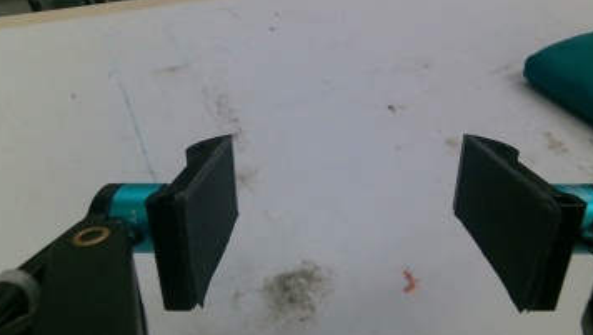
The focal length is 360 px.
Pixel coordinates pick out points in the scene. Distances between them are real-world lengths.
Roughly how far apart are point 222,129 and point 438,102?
16.4cm

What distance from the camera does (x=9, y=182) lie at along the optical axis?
209 millimetres

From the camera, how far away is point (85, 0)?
1281 millimetres

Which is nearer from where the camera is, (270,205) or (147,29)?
(270,205)

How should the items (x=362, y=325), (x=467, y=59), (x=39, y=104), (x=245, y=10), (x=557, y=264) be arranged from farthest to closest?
(x=245, y=10), (x=467, y=59), (x=39, y=104), (x=362, y=325), (x=557, y=264)

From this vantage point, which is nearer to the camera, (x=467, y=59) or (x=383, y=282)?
(x=383, y=282)

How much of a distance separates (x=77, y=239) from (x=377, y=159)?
0.18m

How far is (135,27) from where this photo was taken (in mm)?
341

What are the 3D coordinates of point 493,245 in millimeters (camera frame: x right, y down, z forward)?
(49, 19, 87)

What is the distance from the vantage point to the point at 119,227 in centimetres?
7.3

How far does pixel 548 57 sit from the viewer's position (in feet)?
0.91

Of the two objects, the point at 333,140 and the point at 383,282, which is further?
the point at 333,140

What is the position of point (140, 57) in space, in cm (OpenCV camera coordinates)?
(-12.9, -9.2, 30.5)

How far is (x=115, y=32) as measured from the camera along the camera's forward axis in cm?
33.3

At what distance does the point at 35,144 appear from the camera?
0.759 feet

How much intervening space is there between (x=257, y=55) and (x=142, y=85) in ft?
0.32

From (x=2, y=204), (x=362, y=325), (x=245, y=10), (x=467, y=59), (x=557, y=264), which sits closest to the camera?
(x=557, y=264)

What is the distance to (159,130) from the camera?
24.2cm

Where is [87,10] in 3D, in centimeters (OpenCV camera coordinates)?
(-21.5, -16.1, 37.6)

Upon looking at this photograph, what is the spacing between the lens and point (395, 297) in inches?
6.54

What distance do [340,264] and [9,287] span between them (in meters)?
0.14

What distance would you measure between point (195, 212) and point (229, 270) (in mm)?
104

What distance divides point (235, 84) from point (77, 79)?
120 millimetres
